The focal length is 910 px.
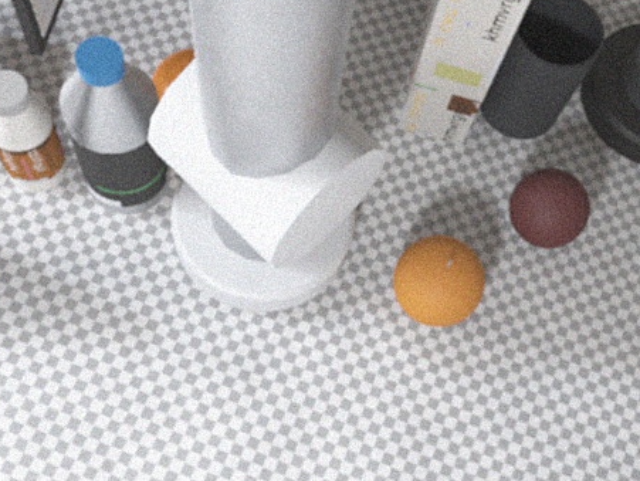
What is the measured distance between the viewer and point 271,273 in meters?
0.693

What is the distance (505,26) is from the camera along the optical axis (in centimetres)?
63.4

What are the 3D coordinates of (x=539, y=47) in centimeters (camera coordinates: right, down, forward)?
(19.3, -17.0, 79.0)

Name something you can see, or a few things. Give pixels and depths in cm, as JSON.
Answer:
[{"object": "bottle", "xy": [23, 132], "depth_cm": 66.3}]

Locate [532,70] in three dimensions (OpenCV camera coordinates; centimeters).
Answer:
(16.8, -13.4, 70.8)

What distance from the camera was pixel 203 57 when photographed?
0.474 metres

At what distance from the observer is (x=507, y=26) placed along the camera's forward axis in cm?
63.3

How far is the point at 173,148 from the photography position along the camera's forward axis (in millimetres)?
597

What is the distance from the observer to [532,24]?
76.2cm

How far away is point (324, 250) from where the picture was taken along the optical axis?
2.310 feet

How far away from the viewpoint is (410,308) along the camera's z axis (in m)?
0.686
